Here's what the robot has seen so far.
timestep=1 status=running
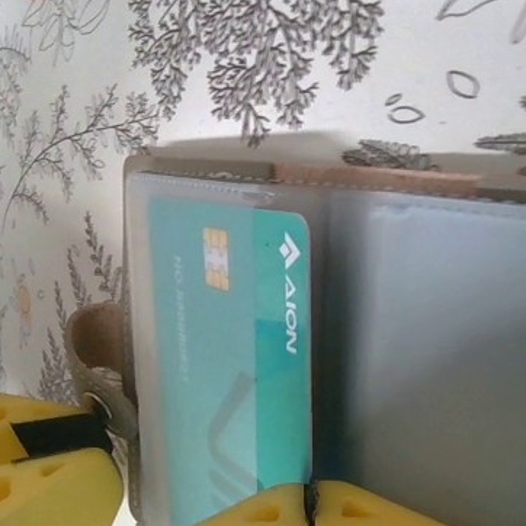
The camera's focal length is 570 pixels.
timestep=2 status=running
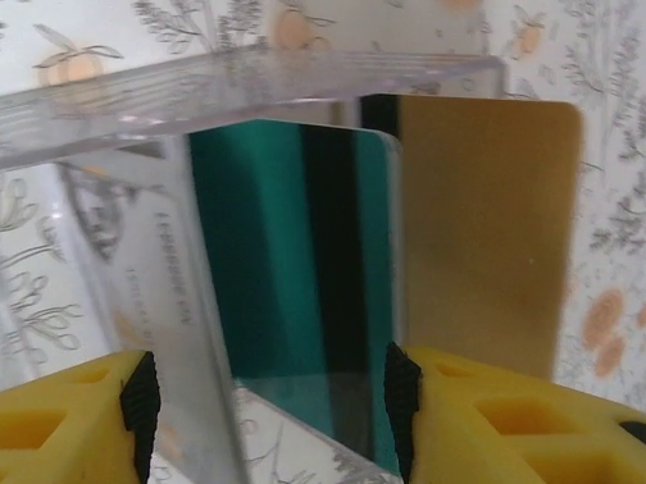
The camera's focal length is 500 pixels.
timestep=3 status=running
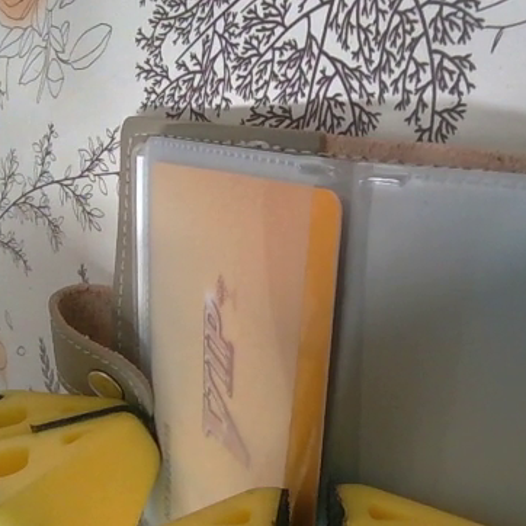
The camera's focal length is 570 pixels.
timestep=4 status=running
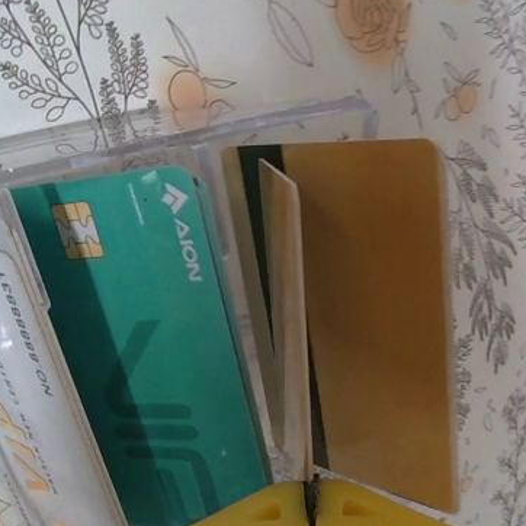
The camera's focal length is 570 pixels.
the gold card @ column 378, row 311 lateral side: right
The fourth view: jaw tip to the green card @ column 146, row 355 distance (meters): 0.05
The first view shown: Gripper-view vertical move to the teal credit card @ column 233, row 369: up
